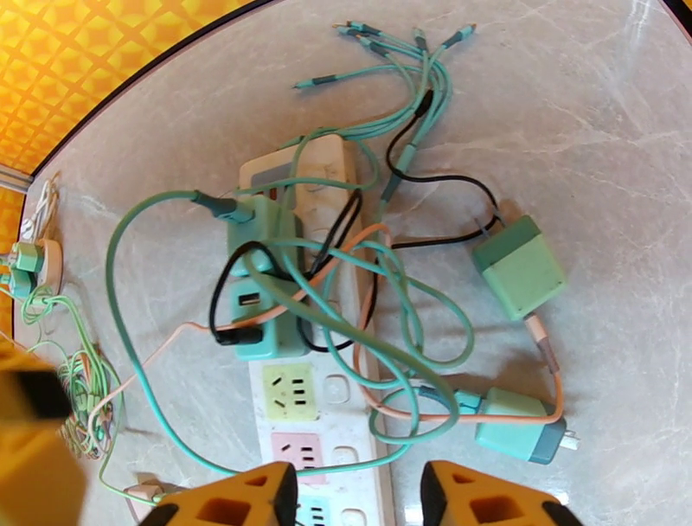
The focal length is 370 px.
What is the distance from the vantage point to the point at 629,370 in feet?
0.56

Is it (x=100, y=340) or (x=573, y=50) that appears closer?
(x=573, y=50)

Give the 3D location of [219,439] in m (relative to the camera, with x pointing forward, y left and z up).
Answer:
(0.255, 0.109, -0.123)

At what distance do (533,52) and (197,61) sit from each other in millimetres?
345

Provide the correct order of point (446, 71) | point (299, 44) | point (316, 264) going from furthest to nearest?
1. point (299, 44)
2. point (446, 71)
3. point (316, 264)

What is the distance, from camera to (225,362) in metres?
0.26

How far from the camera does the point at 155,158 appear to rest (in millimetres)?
318

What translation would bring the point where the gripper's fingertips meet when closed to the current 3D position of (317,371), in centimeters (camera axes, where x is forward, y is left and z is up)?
(11.2, 2.4, -0.1)

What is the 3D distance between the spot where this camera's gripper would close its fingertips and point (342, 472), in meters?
0.12

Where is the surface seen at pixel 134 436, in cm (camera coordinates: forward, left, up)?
(29.0, 22.4, -15.4)

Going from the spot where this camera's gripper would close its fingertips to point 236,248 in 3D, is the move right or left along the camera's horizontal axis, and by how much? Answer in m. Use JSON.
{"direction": "left", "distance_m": 0.062}

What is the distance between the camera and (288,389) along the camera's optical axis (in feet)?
0.68

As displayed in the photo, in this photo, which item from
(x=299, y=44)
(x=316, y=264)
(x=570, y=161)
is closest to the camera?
(x=316, y=264)

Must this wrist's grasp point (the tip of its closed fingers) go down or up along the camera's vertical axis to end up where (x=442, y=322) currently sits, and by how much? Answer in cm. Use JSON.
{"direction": "up", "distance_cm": 2.6}

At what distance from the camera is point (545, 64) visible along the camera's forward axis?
0.673 feet

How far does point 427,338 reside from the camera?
8.45 inches

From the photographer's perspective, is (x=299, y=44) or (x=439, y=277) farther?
(x=299, y=44)

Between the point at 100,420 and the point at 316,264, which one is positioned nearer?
the point at 316,264

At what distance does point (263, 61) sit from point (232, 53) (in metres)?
0.06

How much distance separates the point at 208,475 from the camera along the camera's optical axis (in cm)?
25.5

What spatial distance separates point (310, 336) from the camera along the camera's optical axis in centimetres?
18.9

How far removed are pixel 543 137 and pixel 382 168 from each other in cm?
11.3

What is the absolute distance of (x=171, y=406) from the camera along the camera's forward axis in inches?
10.81

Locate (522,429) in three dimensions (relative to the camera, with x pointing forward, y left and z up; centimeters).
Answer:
(15.5, -8.2, -7.2)

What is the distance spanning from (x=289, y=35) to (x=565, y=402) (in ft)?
1.24

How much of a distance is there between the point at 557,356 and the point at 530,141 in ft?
0.45

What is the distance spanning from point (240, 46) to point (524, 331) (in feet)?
1.21
